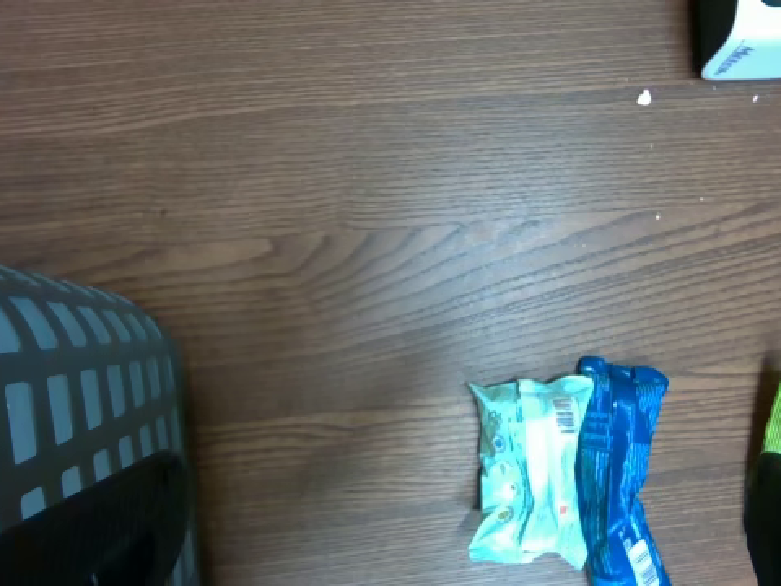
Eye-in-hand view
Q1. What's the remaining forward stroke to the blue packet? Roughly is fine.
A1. 21 cm

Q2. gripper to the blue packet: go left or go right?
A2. right

